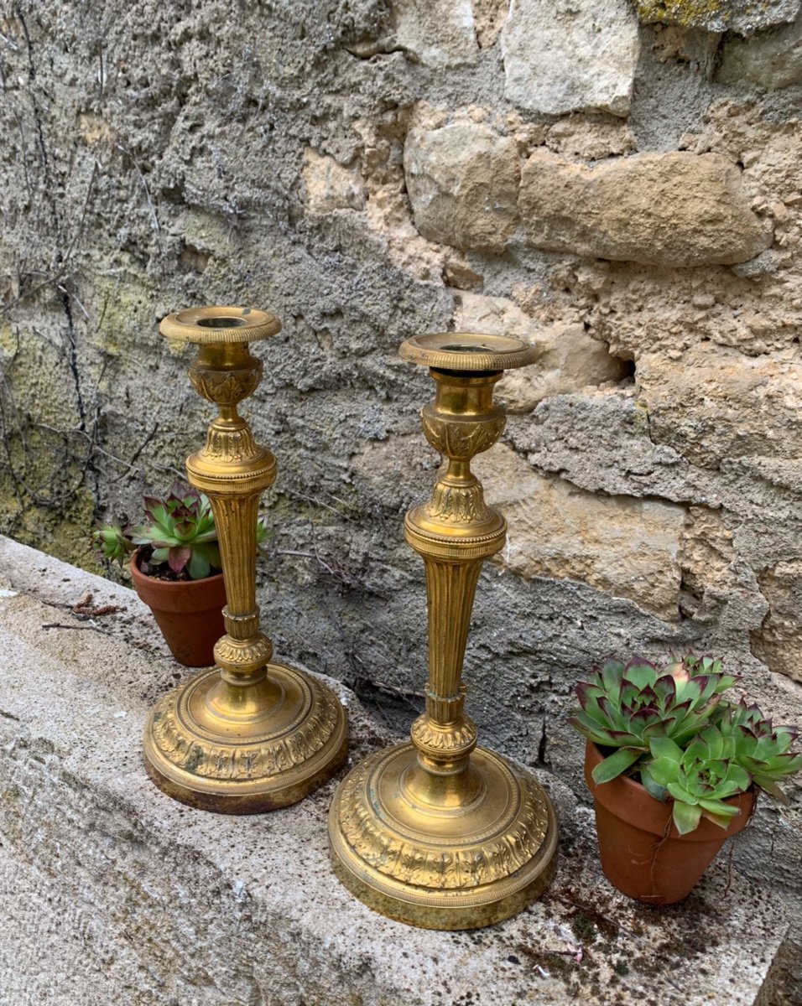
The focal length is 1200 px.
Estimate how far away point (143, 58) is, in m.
0.835
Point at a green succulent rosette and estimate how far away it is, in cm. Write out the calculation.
Pixel: (645, 706)
Opposite edges: (580, 733), (730, 676)
Span in the image = sqrt((730 - 580)^2 + (733 - 676)^2) = 160 px
Real span ≈ 8.3 cm
Distance from the camera = focal length * real span / span in the image = 1200 * 8.3 / 160 = 62.2 cm
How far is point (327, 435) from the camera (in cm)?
84.2
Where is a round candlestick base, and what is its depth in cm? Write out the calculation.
Pixel: (442, 840)
Opposite edges: (329, 826), (554, 852)
Span in the image = sqrt((554 - 329)^2 + (852 - 826)^2) = 226 px
Real span ≈ 12.3 cm
Distance from the camera = focal length * real span / span in the image = 1200 * 12.3 / 226 = 65.3 cm
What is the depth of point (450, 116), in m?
0.703
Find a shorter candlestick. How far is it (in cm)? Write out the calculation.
Pixel: (442, 780)
Opposite edges: (438, 929), (462, 333)
Span in the image = sqrt((462 - 438)^2 + (929 - 333)^2) = 596 px
Real span ≈ 31.6 cm
Distance from the camera = focal length * real span / span in the image = 1200 * 31.6 / 596 = 63.6 cm
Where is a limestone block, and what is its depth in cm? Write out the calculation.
Pixel: (642, 210)
Opposite edges: (519, 199), (765, 225)
Span in the image = sqrt((765 - 519)^2 + (225 - 199)^2) = 247 px
Real span ≈ 13.3 cm
Distance from the camera = focal length * real span / span in the image = 1200 * 13.3 / 247 = 64.6 cm
